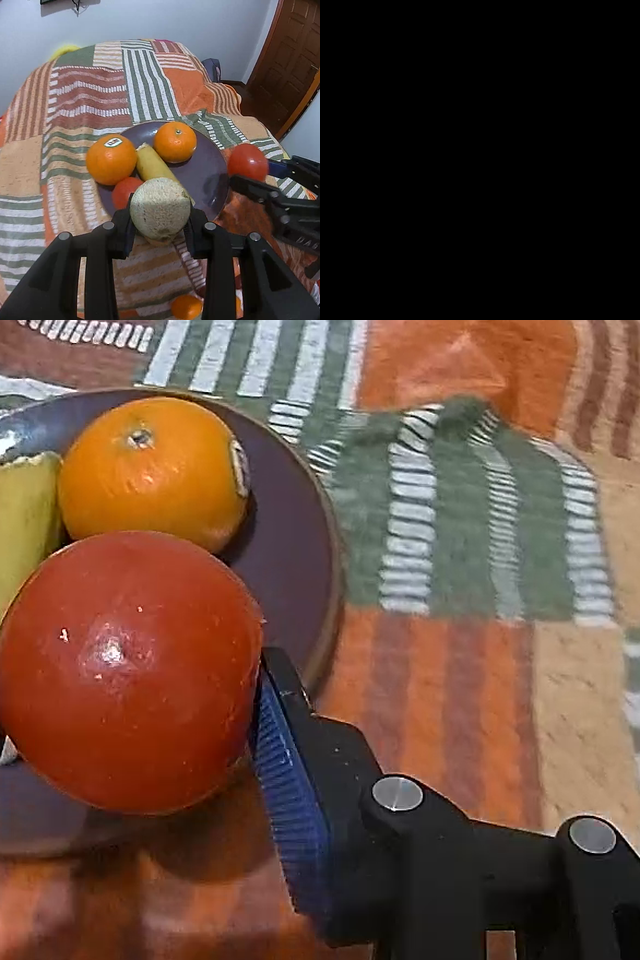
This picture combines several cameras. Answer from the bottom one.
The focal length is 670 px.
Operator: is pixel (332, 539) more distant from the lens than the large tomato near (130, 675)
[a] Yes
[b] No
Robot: a
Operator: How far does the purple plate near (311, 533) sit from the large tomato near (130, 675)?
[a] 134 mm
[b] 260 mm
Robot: a
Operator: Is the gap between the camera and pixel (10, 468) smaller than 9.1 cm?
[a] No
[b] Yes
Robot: a
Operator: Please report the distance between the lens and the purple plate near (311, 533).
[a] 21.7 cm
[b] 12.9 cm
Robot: a
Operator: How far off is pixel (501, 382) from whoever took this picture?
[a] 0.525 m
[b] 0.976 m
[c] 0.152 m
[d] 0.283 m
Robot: d
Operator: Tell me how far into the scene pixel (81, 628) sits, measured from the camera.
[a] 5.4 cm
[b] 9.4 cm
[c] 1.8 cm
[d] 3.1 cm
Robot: b
